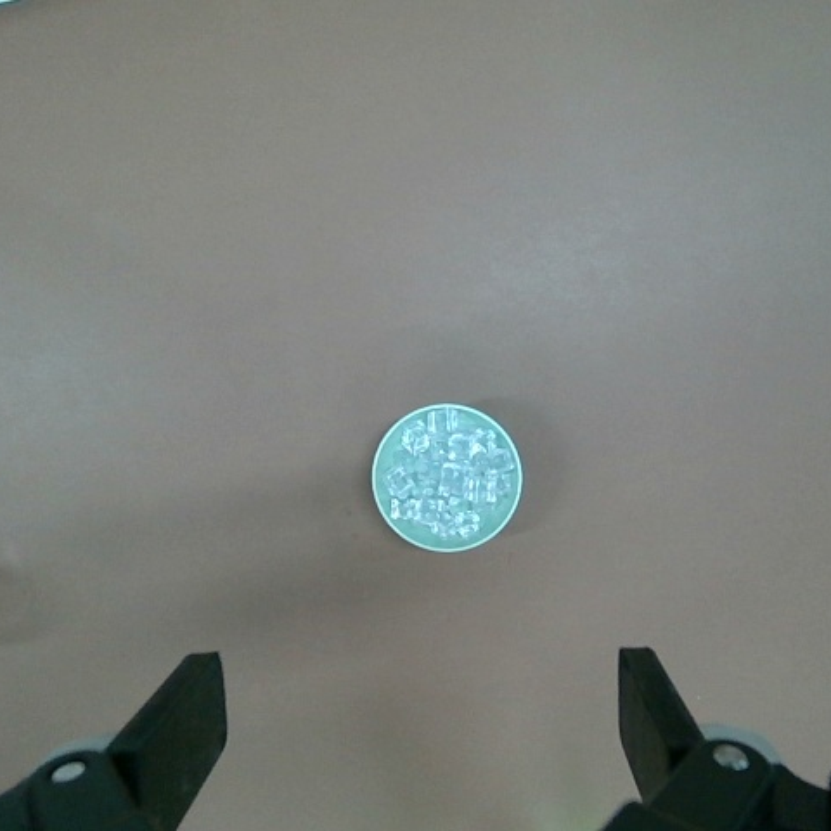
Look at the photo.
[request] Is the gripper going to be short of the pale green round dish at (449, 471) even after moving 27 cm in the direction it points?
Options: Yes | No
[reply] Yes
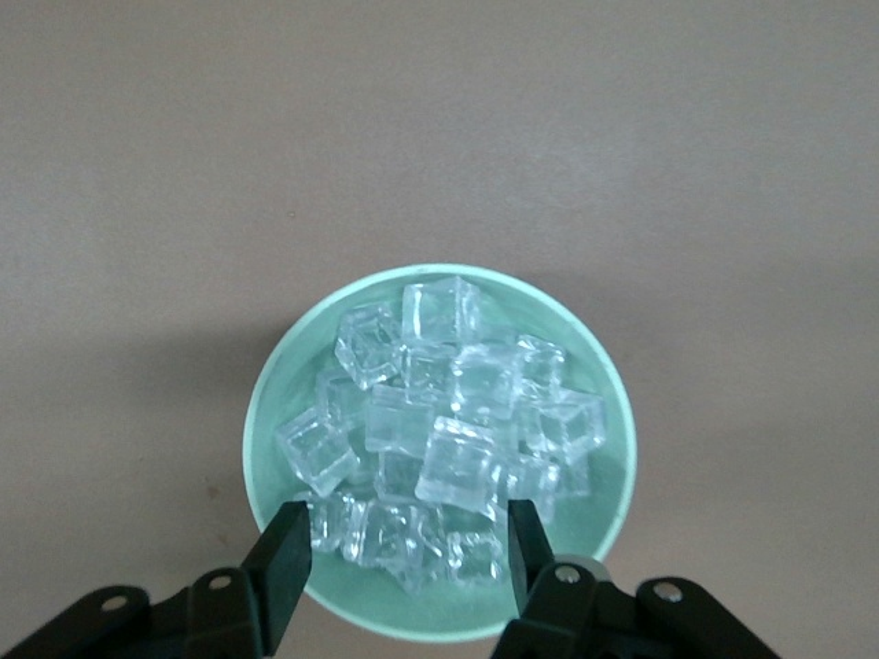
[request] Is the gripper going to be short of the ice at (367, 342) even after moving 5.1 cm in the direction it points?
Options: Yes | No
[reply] No
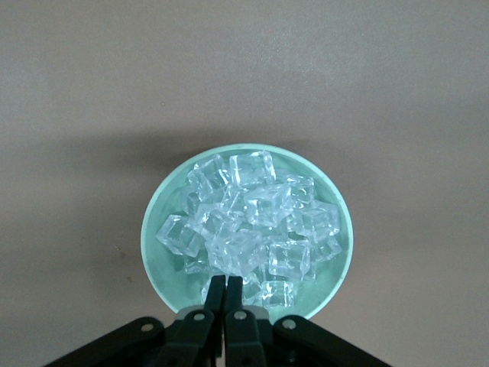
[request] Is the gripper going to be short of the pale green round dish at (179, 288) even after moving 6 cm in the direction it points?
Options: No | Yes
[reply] No
